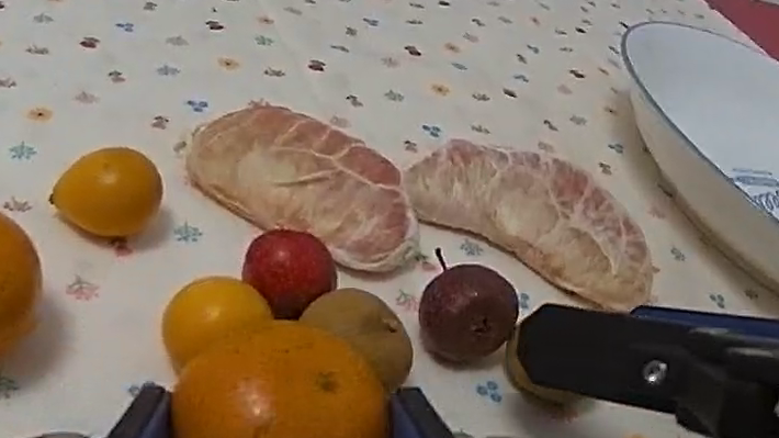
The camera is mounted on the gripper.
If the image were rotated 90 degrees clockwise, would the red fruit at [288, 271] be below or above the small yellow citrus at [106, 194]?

below

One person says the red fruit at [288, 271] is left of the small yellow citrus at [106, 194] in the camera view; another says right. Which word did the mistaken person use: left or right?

left

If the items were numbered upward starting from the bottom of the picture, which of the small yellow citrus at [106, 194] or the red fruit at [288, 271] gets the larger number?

the small yellow citrus

